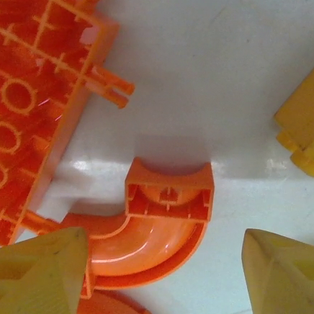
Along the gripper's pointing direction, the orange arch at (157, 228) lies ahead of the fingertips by 17 millimetres.
